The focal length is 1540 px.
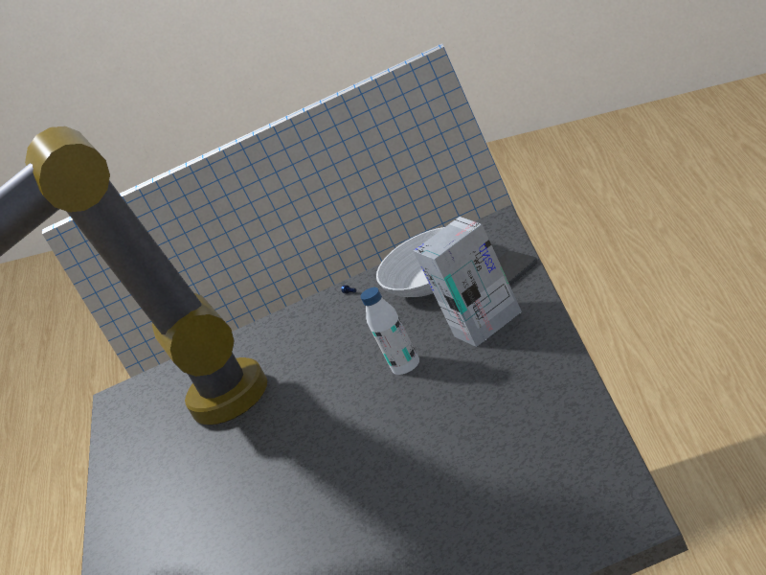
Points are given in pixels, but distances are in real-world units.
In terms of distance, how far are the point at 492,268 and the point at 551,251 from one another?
204.2 cm

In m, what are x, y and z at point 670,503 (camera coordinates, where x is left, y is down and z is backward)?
(-0.611, 0.459, -3.280)

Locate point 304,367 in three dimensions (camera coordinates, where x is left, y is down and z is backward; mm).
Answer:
(129, 131, -2526)

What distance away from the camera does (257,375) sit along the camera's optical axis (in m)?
2.500

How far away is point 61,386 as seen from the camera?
4.930 metres

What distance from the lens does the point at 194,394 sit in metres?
2.529

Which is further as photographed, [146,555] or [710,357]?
[710,357]

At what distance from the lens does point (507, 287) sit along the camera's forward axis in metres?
2.364

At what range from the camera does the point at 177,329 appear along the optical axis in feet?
7.883

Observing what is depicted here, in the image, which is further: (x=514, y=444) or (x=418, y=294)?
(x=418, y=294)

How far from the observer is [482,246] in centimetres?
232.1

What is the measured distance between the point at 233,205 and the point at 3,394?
92.94 inches

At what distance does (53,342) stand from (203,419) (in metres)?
2.864

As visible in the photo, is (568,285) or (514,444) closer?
(514,444)

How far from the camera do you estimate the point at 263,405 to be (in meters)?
2.479

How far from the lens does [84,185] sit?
7.455 feet

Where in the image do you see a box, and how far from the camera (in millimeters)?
(467, 281), 2322 millimeters

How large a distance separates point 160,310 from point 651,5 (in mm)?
2704
